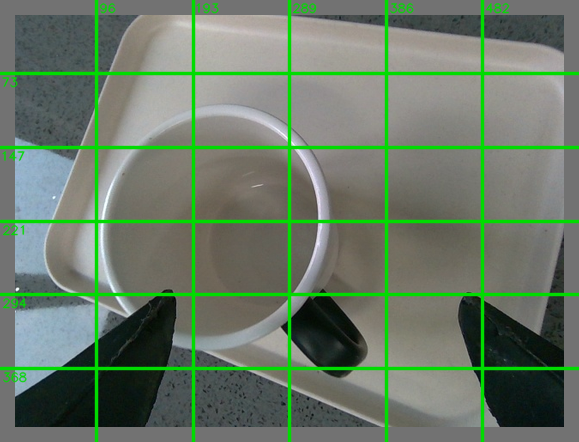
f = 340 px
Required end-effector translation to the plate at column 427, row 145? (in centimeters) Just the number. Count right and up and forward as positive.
(7, 1, 12)

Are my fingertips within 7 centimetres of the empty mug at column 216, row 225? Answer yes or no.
No

